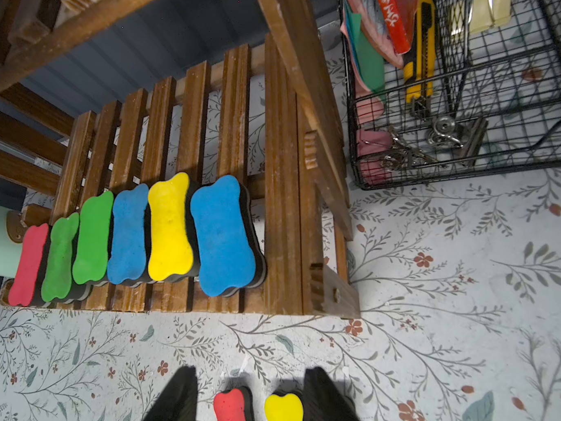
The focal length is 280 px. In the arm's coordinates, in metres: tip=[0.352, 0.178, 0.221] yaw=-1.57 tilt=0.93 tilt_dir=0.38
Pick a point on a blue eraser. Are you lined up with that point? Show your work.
Blue eraser: at (127, 268)
Where the gripper would land if lowered vertically: (346, 356)
Error right in the picture: about -0.125 m
Error up in the picture: about 0.057 m
Picture right, in the arm's axes = (cos(yaw), sin(yaw)) = (cos(-1.57), sin(-1.57)) = (0.001, -1.000)
Picture up, in the arm's axes = (-sin(yaw), cos(yaw)) = (1.000, 0.001)
Move = error right * picture right + error up * picture up = -0.125 * (0.001, -1.000) + 0.057 * (1.000, 0.001) = (0.057, 0.125) m
Goal = tip + move = (0.352, 0.178) + (0.057, 0.125) = (0.409, 0.303) m
Distance to move = sqrt(0.057^2 + 0.125^2) = 0.137 m
Lined up (within 0.02 m)? 0.137 >= 0.02, so no
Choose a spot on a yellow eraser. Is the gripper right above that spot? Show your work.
Yellow eraser: at (173, 235)
Where the gripper would land if lowered vertically: (346, 356)
Error right in the picture: about -0.084 m
Error up in the picture: about 0.075 m
Picture right, in the arm's axes = (cos(yaw), sin(yaw)) = (cos(-1.57), sin(-1.57)) = (0.001, -1.000)
Picture up, in the arm's axes = (-sin(yaw), cos(yaw)) = (1.000, 0.001)
Move = error right * picture right + error up * picture up = -0.084 * (0.001, -1.000) + 0.075 * (1.000, 0.001) = (0.075, 0.084) m
Goal = tip + move = (0.352, 0.178) + (0.075, 0.084) = (0.427, 0.262) m
Distance to move = sqrt(0.075^2 + 0.084^2) = 0.113 m
Lined up (within 0.02 m)? 0.113 >= 0.02, so no
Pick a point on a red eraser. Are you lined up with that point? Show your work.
Red eraser: at (23, 296)
Where the gripper would land if lowered vertically: (346, 356)
Error right in the picture: about -0.248 m
Error up in the picture: about 0.043 m
Picture right, in the arm's axes = (cos(yaw), sin(yaw)) = (cos(-1.57), sin(-1.57)) = (0.001, -1.000)
Picture up, in the arm's axes = (-sin(yaw), cos(yaw)) = (1.000, 0.001)
Move = error right * picture right + error up * picture up = -0.248 * (0.001, -1.000) + 0.043 * (1.000, 0.001) = (0.043, 0.248) m
Goal = tip + move = (0.352, 0.178) + (0.043, 0.248) = (0.395, 0.426) m
Distance to move = sqrt(0.043^2 + 0.248^2) = 0.252 m
Lined up (within 0.02 m)? 0.252 >= 0.02, so no
